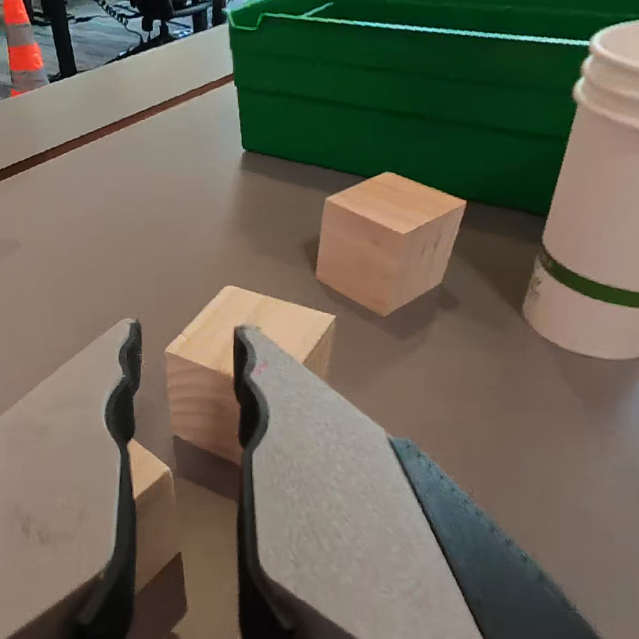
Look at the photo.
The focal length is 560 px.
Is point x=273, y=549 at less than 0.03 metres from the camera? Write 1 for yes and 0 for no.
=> 0
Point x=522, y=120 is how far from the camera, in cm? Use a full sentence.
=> From the lens, point x=522, y=120 is about 39.0 centimetres away.
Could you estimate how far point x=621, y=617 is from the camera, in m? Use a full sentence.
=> Point x=621, y=617 lies at roughly 0.201 metres from the camera.
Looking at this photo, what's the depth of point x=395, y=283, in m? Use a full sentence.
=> Looking through the camera, point x=395, y=283 is about 0.309 metres away.
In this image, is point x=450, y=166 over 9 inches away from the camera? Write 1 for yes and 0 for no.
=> 1
